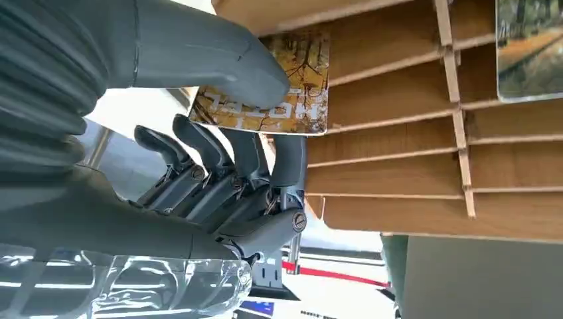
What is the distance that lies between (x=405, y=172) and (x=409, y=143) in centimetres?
3.0

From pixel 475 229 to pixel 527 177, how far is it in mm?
43

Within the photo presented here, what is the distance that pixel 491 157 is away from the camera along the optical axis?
150mm

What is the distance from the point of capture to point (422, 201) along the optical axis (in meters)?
0.189

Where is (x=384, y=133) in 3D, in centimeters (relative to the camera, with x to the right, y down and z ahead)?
(6.0, -1.7, 16.9)

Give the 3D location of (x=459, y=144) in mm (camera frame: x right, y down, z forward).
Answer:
(85, -8, 138)

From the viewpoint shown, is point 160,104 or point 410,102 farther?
point 160,104

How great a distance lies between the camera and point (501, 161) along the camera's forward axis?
0.146m

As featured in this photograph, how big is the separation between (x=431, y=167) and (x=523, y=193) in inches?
1.91

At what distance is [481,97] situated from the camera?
12.0cm

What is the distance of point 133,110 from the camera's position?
0.327m

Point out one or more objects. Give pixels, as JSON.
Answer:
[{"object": "card", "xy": [308, 83]}]

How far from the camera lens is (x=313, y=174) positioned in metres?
0.214

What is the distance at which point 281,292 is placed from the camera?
4.828 feet

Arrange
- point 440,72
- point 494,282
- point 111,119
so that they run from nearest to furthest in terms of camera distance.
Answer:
point 440,72
point 494,282
point 111,119

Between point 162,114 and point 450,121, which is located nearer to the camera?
point 450,121

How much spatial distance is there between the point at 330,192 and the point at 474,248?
0.162 m

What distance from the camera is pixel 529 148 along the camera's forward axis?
14.2 centimetres
